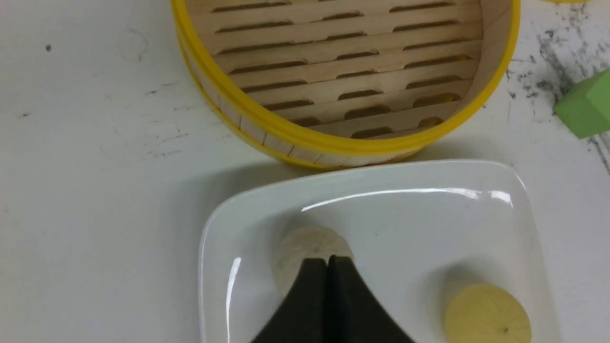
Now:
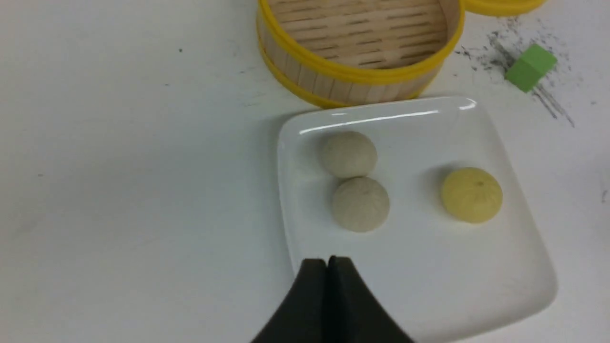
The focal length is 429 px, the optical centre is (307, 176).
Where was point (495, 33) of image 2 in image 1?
[550, 33]
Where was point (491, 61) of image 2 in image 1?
[537, 82]
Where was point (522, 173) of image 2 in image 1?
[555, 269]
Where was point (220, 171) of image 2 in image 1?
[108, 278]
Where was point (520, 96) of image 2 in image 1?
[572, 143]
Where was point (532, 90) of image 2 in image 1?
[589, 137]
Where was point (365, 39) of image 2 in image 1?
[355, 52]
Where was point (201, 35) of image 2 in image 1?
[85, 21]
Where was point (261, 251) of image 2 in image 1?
out of view
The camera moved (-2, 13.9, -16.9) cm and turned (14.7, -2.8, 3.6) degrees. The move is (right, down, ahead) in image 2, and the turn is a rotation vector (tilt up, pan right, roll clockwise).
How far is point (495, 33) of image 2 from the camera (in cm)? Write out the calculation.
In image 1: (550, 33)
Lens distortion: small
Corrected for the turn = (550, 33) rotated by (-14.7, 2.8, -3.6) degrees = (558, 131)
Parallax in y = 131 - 33 = 98 px
Pixels from centre = 131 - 176 = -45 px
Depth = (focal length * move down - pixels from centre * move ahead) / parallax = (429 * 13.9 - (-45) * (-16.9)) / 98 = (5963.1 - 760.5) / 98 = 5202.6 / 98 = 53.1 cm
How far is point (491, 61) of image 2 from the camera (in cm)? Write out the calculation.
In image 1: (537, 82)
Lens distortion: small
Corrected for the turn = (537, 82) rotated by (-14.7, 2.8, -3.6) degrees = (555, 178)
Parallax in y = 178 - 61 = 117 px
Pixels from centre = 178 - 176 = 2 px
Depth = (focal length * move down - pixels from centre * move ahead) / parallax = (429 * 13.9 - 2 * (-16.9)) / 117 = (5963.1 - (-33.8)) / 117 = 5996.9 / 117 = 51.3 cm
